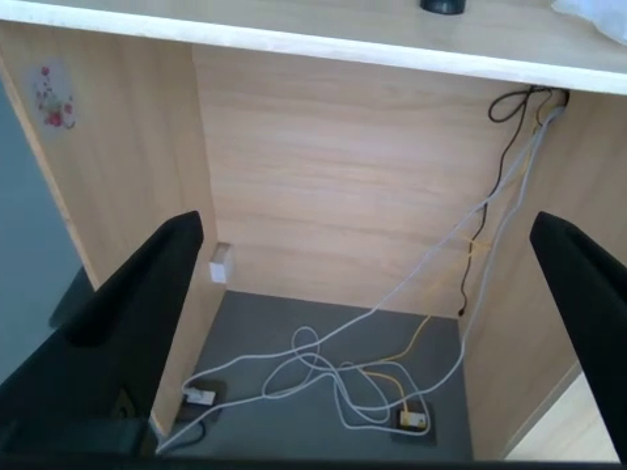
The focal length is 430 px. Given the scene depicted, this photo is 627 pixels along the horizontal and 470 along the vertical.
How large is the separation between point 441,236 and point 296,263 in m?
0.419

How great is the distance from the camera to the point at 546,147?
0.872 meters

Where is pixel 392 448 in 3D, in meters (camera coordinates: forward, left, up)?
(1.083, -0.200, -0.537)

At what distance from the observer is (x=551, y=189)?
830 mm

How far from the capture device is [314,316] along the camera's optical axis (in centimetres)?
133.0

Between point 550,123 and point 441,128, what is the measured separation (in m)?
0.218

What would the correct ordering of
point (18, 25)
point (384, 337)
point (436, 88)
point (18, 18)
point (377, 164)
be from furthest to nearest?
1. point (384, 337)
2. point (377, 164)
3. point (436, 88)
4. point (18, 25)
5. point (18, 18)

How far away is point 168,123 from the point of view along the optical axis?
0.857 meters

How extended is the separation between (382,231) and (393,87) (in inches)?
15.31

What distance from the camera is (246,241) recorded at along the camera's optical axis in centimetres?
124.9

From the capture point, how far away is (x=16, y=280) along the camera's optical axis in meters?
1.391

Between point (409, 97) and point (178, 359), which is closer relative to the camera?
point (409, 97)

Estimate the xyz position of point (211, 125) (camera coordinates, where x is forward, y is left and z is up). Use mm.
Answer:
(1026, 230, 251)

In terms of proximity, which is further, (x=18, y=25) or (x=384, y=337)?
(x=384, y=337)

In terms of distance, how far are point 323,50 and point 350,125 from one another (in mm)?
595

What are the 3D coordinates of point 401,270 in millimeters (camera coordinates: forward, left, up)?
(1243, -255, -102)

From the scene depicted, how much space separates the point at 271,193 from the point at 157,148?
35.0cm

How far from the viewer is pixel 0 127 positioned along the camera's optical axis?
5.408ft

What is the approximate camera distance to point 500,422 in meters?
0.934

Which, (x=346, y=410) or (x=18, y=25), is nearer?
(x=18, y=25)

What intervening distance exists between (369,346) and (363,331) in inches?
1.94

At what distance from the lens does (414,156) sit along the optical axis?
101.0cm

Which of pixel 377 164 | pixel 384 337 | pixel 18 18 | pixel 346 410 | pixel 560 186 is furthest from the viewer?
pixel 384 337
